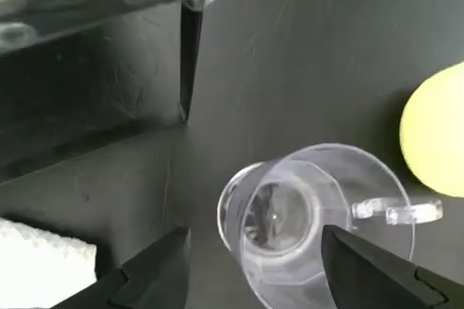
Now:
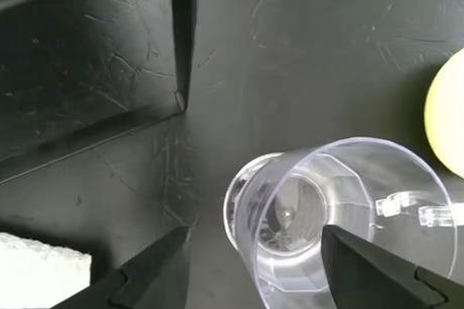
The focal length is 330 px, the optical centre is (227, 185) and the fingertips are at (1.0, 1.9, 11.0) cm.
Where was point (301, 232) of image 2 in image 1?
[287, 233]
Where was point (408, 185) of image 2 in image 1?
[377, 191]
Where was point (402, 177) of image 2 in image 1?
[372, 184]
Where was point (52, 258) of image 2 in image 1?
[61, 247]
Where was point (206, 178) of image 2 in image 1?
[203, 182]
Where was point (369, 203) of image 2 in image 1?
[346, 207]
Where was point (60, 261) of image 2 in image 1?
[68, 249]
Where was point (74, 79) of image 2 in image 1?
[89, 90]
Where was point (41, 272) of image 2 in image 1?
[50, 263]
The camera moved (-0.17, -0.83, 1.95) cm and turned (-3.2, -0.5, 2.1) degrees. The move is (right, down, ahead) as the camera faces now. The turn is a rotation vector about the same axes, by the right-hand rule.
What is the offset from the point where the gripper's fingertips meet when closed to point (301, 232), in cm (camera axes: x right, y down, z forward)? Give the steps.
In image 1: (287, 233)
Lens distortion: small
Without the rotation = (287, 233) rotated by (3.2, 0.5, -2.1) degrees = (291, 212)
Shift in y = 212 − 232 = -20 px
Pixels from centre = 212 − 185 = 27 px
Depth = (focal length × move down − pixels from centre × move ahead) ÷ shift = (330 × (-0.83) − 27 × 1.95) ÷ (-20) = (-273.9 − 52.65) ÷ (-20) = -326.55 ÷ (-20) = 16.3 cm
Right of the camera = (x − centre x) × depth ÷ focal length = (301 − 227) × 16.3 ÷ 330 = 3.7 cm
Down from the camera = (y − centre y) × depth ÷ focal length = (232 − 185) × 16.3 ÷ 330 = 2.3 cm
From the fingertips = (right, down, depth) − fingertips = (3.7, 2.3, 16.3) − (1.0, 1.9, 11.0) = (2.7, 0.4, 5.3) cm
Would the fingertips close on that exact spot? no
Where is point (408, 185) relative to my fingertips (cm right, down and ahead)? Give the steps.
In image 1: (377, 191)
Lens distortion: small
Without the rotation = (377, 191) rotated by (3.2, 0.5, -2.1) degrees = (380, 167)
Shift in x = 380 − 408 = -28 px
Pixels from centre = 380 − 227 = 153 px
Depth = (focal length × move right − pixels from centre × move ahead) ÷ shift = (330 × (-0.17) − 153 × 1.95) ÷ (-28) = (-56.1 − 298.35) ÷ (-28) = -354.45 ÷ (-28) = 12.7 cm
Right of the camera = (x − centre x) × depth ÷ focal length = (408 − 227) × 12.7 ÷ 330 = 7.0 cm
Down from the camera = (y − centre y) × depth ÷ focal length = (185 − 185) × 12.7 ÷ 330 = 0.0 cm
From the fingertips = (right, down, depth) − fingertips = (7.0, 0.0, 12.7) − (1.0, 1.9, 11.0) = (6.0, -1.9, 1.7) cm
Would the fingertips close on that exact spot? no
